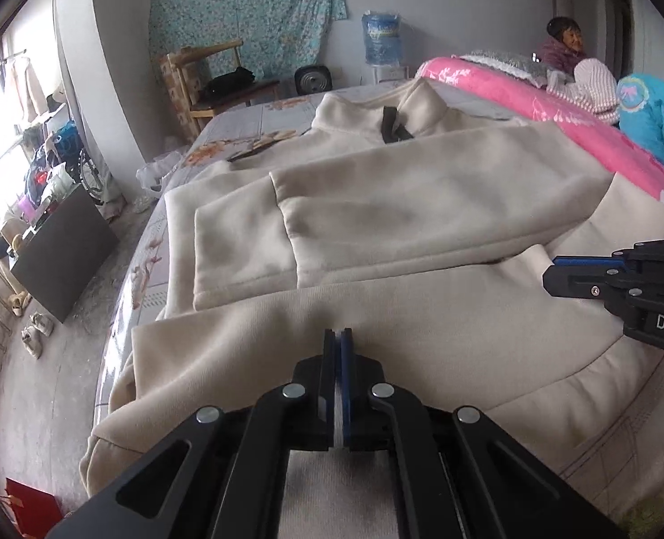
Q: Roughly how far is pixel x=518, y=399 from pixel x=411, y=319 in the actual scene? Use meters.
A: Approximately 0.07m.
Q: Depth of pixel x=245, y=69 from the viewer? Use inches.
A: Estimated at 46in.
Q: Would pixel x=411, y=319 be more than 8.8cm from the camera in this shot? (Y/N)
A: Y
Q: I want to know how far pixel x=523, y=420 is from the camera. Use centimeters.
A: Approximately 8cm.
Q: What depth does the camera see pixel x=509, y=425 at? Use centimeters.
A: Looks like 9cm.
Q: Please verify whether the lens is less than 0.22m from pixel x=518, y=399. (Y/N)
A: Y
